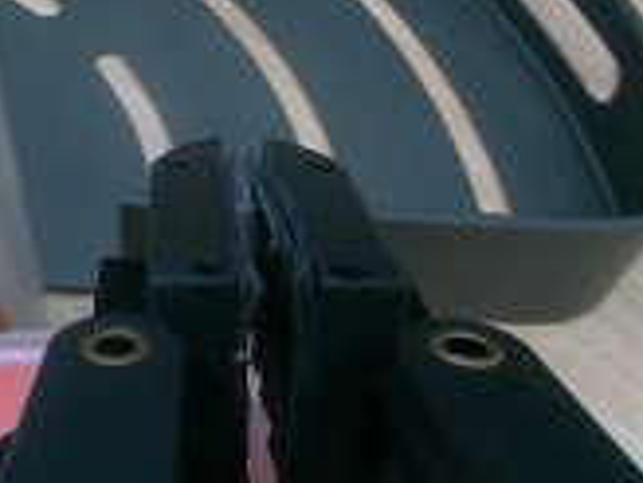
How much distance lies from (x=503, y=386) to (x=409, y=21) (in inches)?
7.69

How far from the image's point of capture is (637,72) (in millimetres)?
210

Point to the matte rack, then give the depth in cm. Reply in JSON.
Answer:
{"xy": [346, 1], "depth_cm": 25.4}

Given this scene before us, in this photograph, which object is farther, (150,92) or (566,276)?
(150,92)

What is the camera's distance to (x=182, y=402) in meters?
0.07

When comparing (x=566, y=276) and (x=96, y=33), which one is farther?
(x=96, y=33)

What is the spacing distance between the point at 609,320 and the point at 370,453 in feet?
0.47

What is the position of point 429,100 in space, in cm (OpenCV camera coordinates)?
(2.8, -3.9, 23.9)

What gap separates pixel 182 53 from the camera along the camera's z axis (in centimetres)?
23.4

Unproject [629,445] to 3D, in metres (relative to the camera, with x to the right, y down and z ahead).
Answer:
(0.063, 0.043, 0.199)

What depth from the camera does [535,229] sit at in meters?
0.17

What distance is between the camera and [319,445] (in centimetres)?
8.3

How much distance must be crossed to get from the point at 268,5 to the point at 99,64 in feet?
0.18

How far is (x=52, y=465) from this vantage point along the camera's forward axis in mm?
58

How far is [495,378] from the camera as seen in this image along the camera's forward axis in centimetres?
7.4

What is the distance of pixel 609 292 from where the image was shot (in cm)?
20.7

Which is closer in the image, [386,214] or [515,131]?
[386,214]

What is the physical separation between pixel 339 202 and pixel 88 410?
0.130 ft
